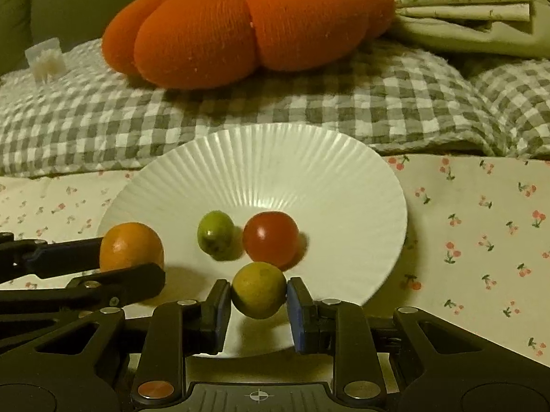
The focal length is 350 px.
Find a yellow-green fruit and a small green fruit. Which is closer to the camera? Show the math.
Yellow-green fruit: at (258, 289), depth: about 12.7 cm
Small green fruit: at (214, 232), depth: about 23.5 cm
Comparison: 12.7 < 23.5
Closer: yellow-green fruit
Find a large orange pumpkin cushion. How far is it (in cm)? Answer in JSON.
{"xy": [245, 27], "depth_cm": 28.6}
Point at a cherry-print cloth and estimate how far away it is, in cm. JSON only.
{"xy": [518, 244], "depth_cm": 20.2}
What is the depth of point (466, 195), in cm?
24.5
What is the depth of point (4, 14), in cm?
80.9
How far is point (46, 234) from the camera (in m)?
0.303
